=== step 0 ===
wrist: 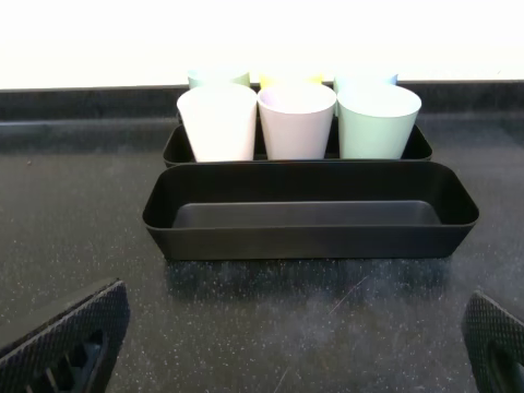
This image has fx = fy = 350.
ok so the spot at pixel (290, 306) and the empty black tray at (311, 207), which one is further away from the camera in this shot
The empty black tray at (311, 207) is further away.
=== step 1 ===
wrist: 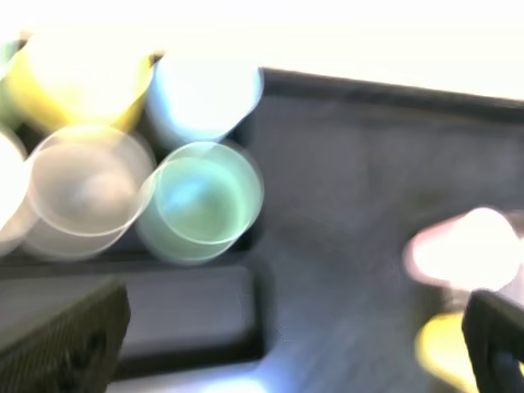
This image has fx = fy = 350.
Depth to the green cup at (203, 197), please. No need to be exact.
It's roughly 11 in from the lens.
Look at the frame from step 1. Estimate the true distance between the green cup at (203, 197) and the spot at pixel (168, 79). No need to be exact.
Best guess: 4 in.
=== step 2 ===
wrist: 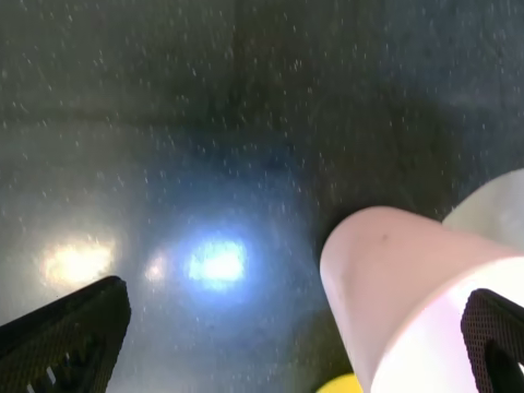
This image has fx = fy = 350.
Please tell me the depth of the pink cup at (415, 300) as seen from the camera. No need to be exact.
Maybe 4 in.
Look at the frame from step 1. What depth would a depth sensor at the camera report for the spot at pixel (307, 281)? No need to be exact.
Looks like 14 in.
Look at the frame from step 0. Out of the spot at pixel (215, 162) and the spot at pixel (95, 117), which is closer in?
It looks like the spot at pixel (215, 162) is nearer.
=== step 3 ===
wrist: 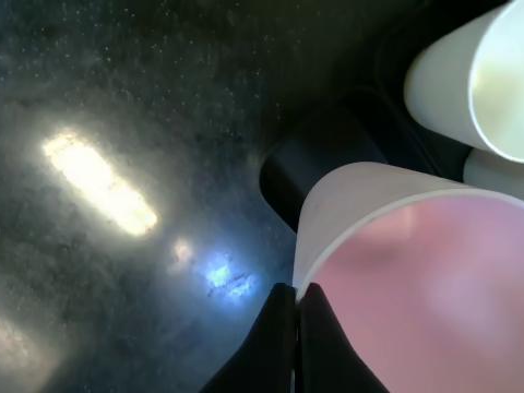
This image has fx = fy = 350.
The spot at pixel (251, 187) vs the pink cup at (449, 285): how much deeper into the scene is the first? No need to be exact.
Approximately 4 in.
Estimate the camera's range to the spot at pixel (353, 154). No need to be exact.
9 in, roughly.
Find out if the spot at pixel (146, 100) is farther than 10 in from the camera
No.
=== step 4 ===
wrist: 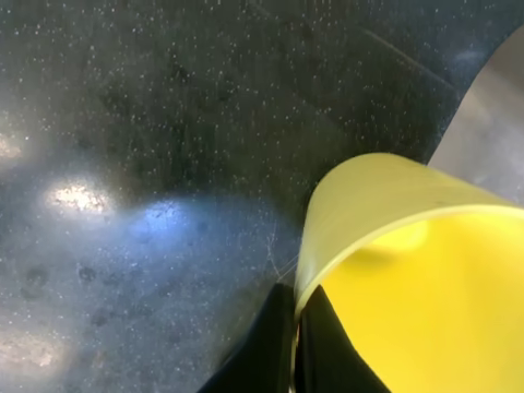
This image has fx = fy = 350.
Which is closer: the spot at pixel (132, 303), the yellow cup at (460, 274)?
The yellow cup at (460, 274) is closer.
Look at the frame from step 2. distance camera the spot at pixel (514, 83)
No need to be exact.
Approximately 7 in.
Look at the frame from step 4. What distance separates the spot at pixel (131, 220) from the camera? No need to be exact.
Around 6 in.
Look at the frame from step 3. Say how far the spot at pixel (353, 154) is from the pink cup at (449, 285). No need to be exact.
Straight line: 5 in.
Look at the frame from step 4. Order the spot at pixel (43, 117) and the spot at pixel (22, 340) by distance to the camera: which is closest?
That's the spot at pixel (43, 117).
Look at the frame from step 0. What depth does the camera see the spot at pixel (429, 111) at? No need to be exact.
I'd estimate 19 in.
